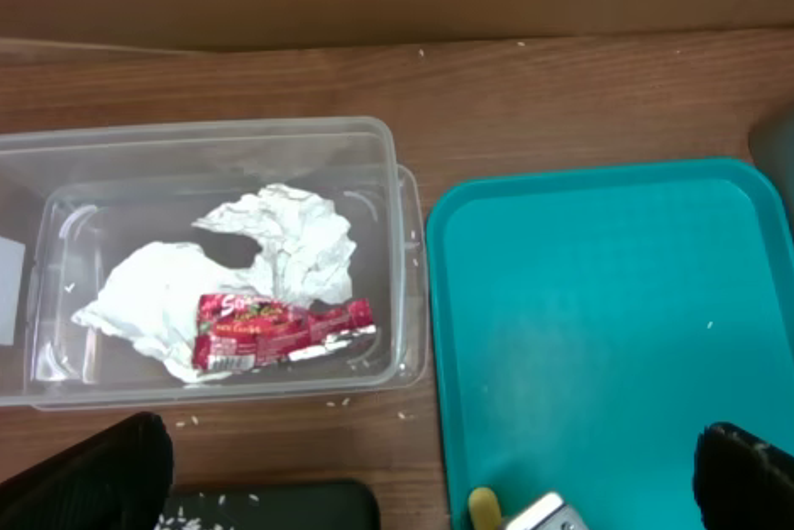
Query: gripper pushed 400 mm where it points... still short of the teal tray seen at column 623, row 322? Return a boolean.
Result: False
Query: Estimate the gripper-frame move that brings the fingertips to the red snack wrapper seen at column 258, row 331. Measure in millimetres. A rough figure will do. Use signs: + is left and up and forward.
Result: [135, -167, 274]
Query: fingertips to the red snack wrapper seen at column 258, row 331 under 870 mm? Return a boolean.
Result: True
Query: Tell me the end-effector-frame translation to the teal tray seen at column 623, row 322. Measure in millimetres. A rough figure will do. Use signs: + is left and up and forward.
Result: [-154, -182, 309]
